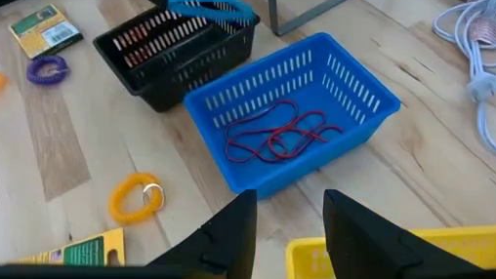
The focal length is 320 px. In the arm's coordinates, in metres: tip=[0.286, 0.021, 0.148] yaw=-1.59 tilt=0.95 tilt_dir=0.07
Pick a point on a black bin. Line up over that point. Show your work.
Black bin: at (177, 38)
Going straight down, the gripper lands at: (298, 271)
Error right in the picture ≈ -0.136 m
Error up in the picture ≈ 0.290 m
Picture right, in the arm's axes = (cos(yaw), sin(yaw)) = (cos(-1.59), sin(-1.59)) = (-0.019, -1.000)
Picture up, in the arm's axes = (-sin(yaw), cos(yaw)) = (1.000, -0.019)
Move = error right × picture right + error up × picture up = -0.136 × (-0.019, -1.000) + 0.290 × (1.000, -0.019) = (0.293, 0.130) m
Goal = tip + move = (0.286, 0.021) + (0.293, 0.130) = (0.579, 0.151) m
Length of the move = √(0.293² + 0.130²) = 0.321 m
Already lined up (within 0.02 m)? 0.321 ≥ 0.02, so no
